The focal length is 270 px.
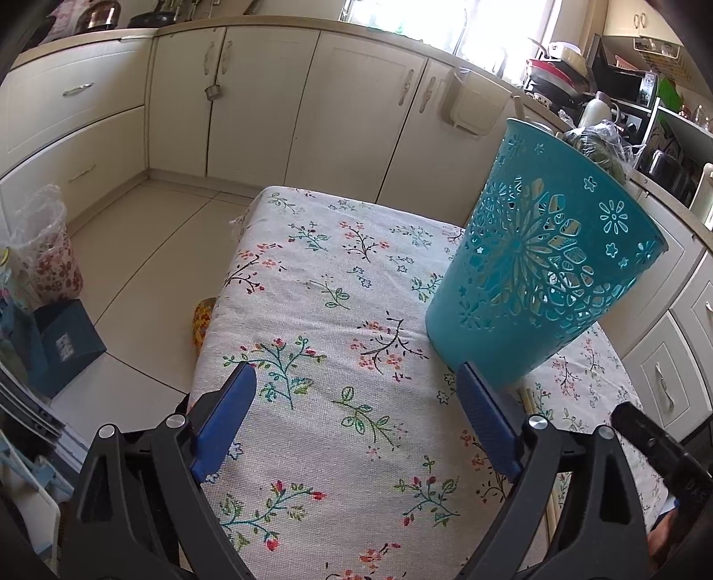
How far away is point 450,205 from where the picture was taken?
99.3 centimetres

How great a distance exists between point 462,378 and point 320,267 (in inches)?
5.62

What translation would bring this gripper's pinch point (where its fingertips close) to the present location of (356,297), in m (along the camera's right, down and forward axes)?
(0.001, -0.029, 0.075)

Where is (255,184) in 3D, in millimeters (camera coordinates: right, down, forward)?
(-406, -428, 1014)

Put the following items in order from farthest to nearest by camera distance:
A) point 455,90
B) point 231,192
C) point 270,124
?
point 231,192
point 270,124
point 455,90

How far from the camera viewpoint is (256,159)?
936 mm

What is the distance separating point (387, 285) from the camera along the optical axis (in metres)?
0.226

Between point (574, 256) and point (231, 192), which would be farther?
point (231, 192)

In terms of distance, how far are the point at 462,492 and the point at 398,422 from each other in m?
0.060

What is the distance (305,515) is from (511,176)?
0.194 m

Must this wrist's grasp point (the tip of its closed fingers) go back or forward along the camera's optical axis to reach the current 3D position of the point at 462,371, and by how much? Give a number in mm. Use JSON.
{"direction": "back", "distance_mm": 24}

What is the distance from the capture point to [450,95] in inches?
26.65

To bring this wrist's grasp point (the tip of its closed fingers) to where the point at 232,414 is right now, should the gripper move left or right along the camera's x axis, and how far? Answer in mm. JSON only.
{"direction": "left", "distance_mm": 44}

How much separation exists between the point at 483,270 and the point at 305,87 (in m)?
0.935

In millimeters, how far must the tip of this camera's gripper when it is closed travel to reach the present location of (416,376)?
60

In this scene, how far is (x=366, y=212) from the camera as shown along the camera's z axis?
0.306 m

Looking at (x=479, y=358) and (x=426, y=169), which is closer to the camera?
(x=479, y=358)

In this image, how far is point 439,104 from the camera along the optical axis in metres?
0.739

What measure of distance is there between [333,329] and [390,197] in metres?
0.922

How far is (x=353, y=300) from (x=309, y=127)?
881 mm

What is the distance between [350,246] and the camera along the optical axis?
0.250 meters

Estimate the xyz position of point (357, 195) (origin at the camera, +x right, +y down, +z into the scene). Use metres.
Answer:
(0.010, -0.362, 1.017)

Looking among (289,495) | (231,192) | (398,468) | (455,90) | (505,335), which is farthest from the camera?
(231,192)

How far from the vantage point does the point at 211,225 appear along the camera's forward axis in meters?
0.887

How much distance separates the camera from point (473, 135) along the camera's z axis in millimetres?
789

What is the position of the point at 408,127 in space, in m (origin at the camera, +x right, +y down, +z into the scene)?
(0.185, -0.555, 0.813)

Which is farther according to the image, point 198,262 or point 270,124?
point 270,124
